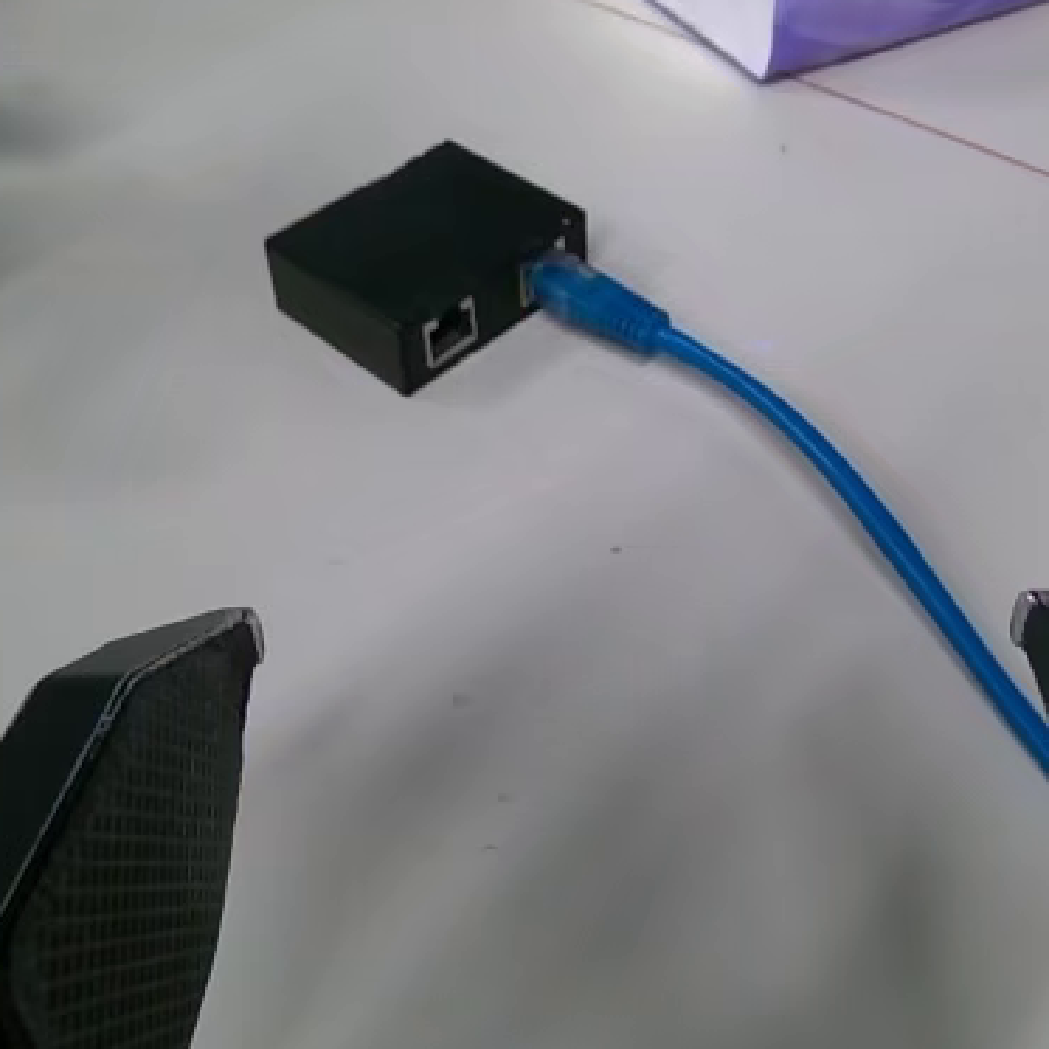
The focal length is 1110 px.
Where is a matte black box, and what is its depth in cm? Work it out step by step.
Pixel: (403, 274)
Endpoints: (317, 331), (536, 188)
Apparent span = √((536 − 317)² + (331 − 188)²) = 262 px
Physical span ≈ 5.8 cm
Depth = focal length × physical span / apparent span = 1110 × 5.8 / 262 = 24.6 cm
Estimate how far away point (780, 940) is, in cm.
15.2
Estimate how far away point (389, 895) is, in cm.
15.7
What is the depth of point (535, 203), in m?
0.240
